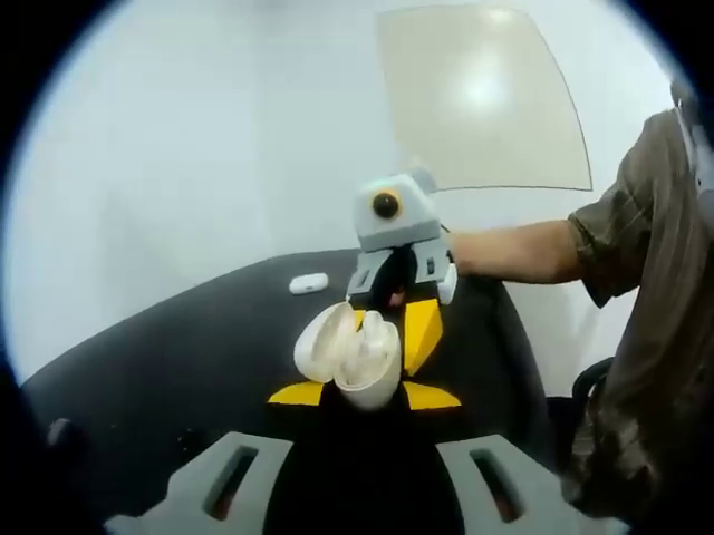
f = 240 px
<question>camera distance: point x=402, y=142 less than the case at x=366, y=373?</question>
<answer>Nope.</answer>
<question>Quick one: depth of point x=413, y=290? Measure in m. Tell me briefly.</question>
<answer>Along the camera's viewing axis, point x=413, y=290 is 0.172 metres out.</answer>
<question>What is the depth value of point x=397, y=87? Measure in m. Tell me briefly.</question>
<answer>Point x=397, y=87 has a depth from the camera of 0.529 metres.</answer>
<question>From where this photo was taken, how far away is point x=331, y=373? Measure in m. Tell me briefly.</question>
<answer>Measured from the camera, point x=331, y=373 is 0.103 metres away.</answer>
